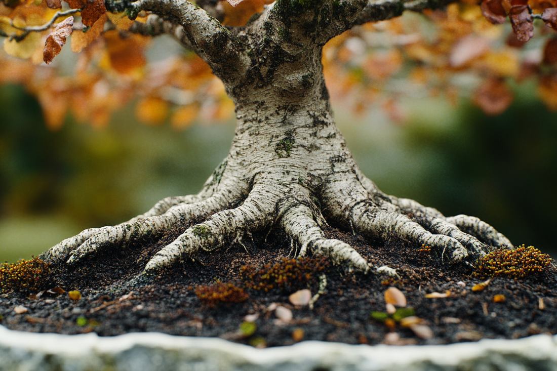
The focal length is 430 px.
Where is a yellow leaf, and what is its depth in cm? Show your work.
Location: (23, 46)
Endpoints: (4, 49), (40, 42)
Apparent span = √((40 - 4)² + (49 - 42)²) = 37 px
Actual span ≈ 2.1 cm
Depth = focal length · actual span / apparent span = 430 · 2.1 / 37 = 24.4 cm
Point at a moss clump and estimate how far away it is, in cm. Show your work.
Location: (283, 274)
Endpoints: (242, 280), (328, 267)
Apparent span = √((328 - 242)² + (280 - 267)²) = 87 px
Actual span ≈ 4.0 cm
Depth = focal length · actual span / apparent span = 430 · 4.0 / 87 = 19.8 cm
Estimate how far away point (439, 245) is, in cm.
22.9
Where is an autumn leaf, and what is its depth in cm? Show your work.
Location: (57, 39)
Endpoints: (44, 62), (71, 16)
Apparent span = √((71 - 44)² + (62 - 16)²) = 53 px
Actual span ≈ 2.5 cm
Depth = focal length · actual span / apparent span = 430 · 2.5 / 53 = 20.3 cm
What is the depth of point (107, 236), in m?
0.232
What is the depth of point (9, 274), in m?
0.218
